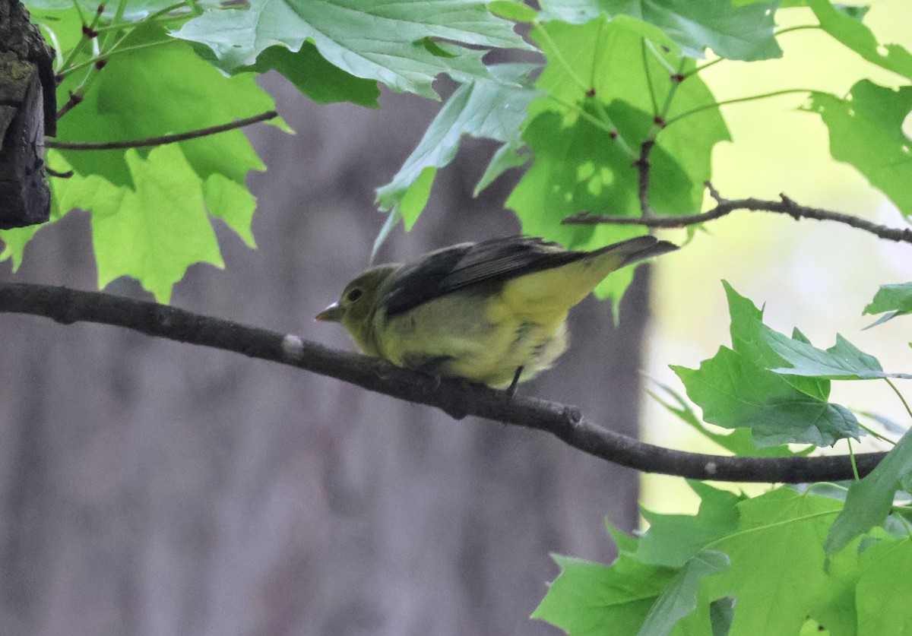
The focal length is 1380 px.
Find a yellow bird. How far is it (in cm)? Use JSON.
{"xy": [478, 305], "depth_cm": 62.1}
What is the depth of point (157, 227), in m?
0.517
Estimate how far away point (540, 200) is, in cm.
54.7
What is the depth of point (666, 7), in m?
0.466
